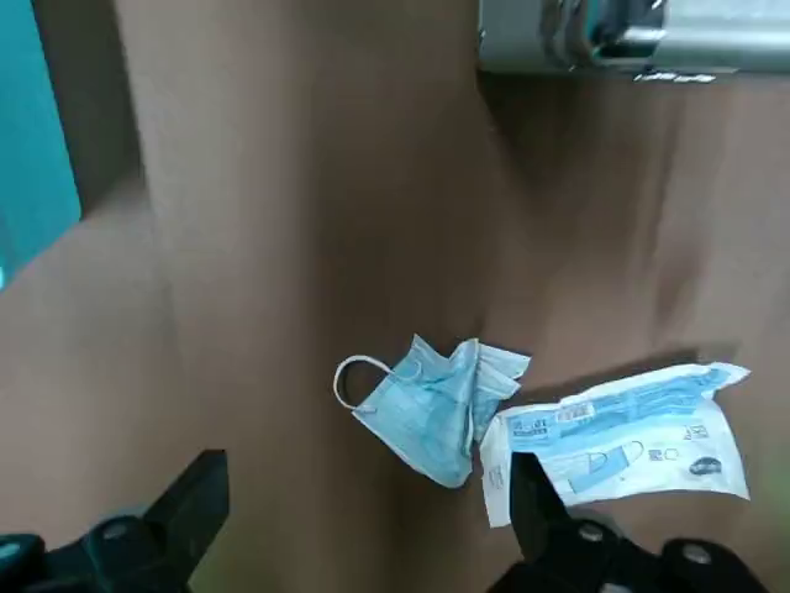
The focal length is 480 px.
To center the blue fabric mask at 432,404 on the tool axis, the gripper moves 3.2 cm to the right and 5.1 cm down.
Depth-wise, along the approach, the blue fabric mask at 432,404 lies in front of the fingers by 20.1 cm.
